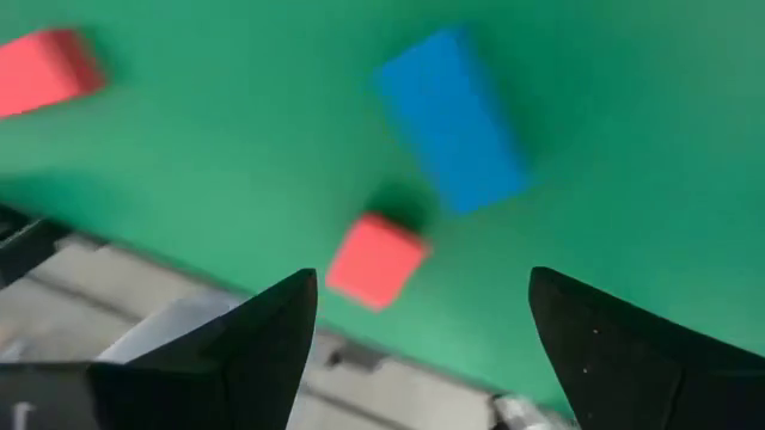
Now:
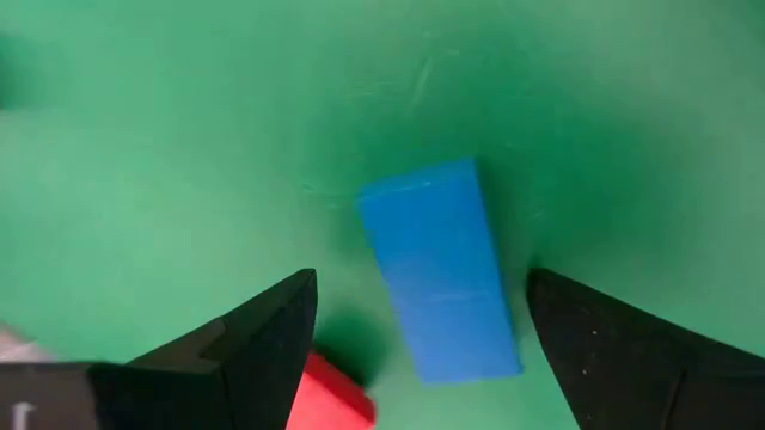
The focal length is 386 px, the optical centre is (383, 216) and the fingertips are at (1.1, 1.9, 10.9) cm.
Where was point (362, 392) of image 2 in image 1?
[417, 238]
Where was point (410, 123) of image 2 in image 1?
[407, 4]
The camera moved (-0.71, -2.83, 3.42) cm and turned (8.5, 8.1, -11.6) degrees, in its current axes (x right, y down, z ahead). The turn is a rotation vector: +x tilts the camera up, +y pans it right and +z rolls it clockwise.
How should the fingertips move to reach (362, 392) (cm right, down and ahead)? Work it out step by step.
In image 1: (417, 238)
Lens distortion: small
Without the rotation = (417, 238) rotated by (-8.5, -8.1, 11.6) degrees = (352, 297)
Shift in y = 297 - 392 = -95 px
Pixels from centre = 297 - 216 = 81 px
Depth = (focal length * move down - pixels from centre * move ahead) / shift = (386 * (-2.83) - 81 * 3.42) / (-95) = (-1092.38 - 277.02) / (-95) = -1369.4 / (-95) = 14.4 cm
Right of the camera = (x - centre x) * depth / focal length = (362 - 383) * 14.4 / 386 = -0.8 cm
Down from the camera = (y - centre y) * depth / focal length = (392 - 216) * 14.4 / 386 = 6.6 cm
From the fingertips = (right, down, depth) - fingertips = (-0.8, 6.6, 14.4) - (1.1, 1.9, 10.9) = (-1.9, 4.7, 3.5) cm
Would closing now pinch that exact spot? no
